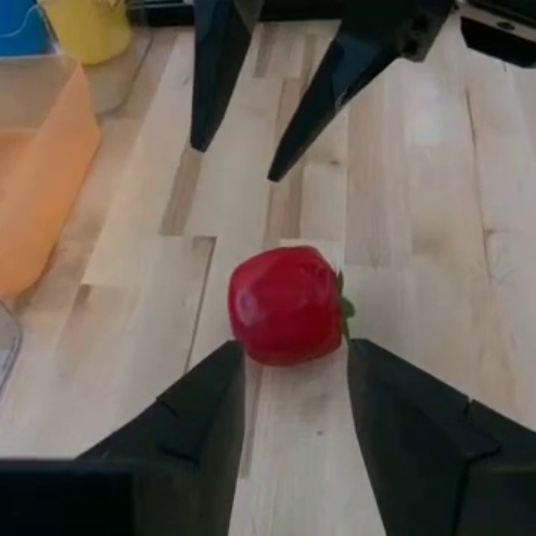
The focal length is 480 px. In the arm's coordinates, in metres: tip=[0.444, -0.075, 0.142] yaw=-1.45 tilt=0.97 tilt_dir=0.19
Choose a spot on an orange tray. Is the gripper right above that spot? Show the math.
Orange tray: at (18, 103)
Going straight down, the gripper lands at: (310, 495)
Error right in the picture ≈ -0.226 m
Error up in the picture ≈ 0.302 m
Picture right, in the arm's axes = (cos(yaw), sin(yaw)) = (cos(-1.45), sin(-1.45)) = (0.121, -0.993)
Picture up, in the arm's axes = (-sin(yaw), cos(yaw)) = (0.993, 0.121)
Move = error right × picture right + error up × picture up = -0.226 × (0.121, -0.993) + 0.302 × (0.993, 0.121) = (0.273, 0.261) m
Target = tip + move = (0.444, -0.075) + (0.273, 0.261) = (0.717, 0.186) m
Distance to move = √(0.273² + 0.261²) = 0.378 m
Lined up (within 0.02 m)? 0.378 ≥ 0.02, so no
